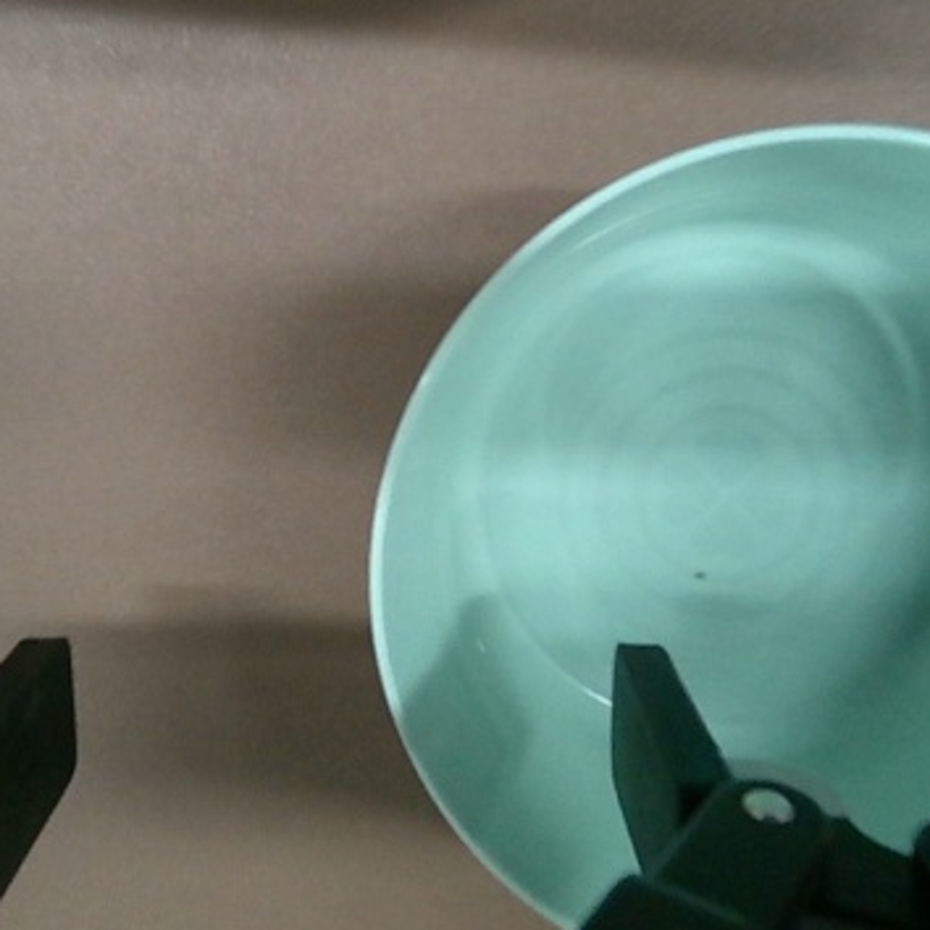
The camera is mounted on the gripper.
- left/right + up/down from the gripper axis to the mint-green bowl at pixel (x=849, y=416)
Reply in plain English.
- To line the gripper up with the mint-green bowl at pixel (x=849, y=416) in its own frame, it should move 8.8 cm to the right and 4.6 cm up.
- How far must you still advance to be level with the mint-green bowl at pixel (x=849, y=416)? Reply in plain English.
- Still 1.8 cm.
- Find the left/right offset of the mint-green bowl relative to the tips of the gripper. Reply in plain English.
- Roughly 8.8 cm to the right for the mint-green bowl.
